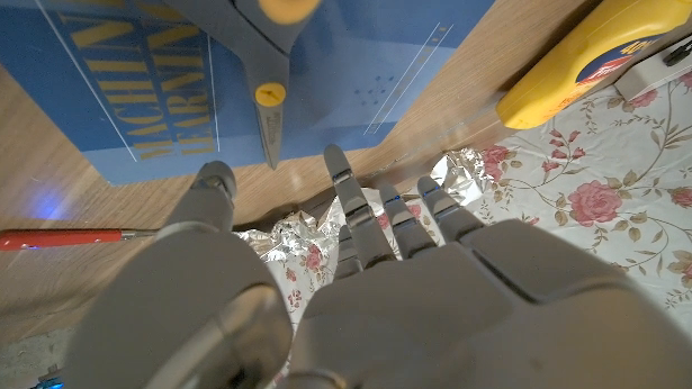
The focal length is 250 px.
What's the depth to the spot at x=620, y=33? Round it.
9 inches
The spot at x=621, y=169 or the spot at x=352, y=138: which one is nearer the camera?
The spot at x=352, y=138
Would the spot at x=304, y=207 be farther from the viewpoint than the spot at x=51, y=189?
Yep
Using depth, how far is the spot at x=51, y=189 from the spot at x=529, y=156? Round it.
30 inches
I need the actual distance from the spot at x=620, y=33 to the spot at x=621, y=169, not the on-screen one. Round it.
17 inches
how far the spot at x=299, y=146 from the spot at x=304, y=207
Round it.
11 inches
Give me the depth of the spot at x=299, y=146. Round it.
9 inches
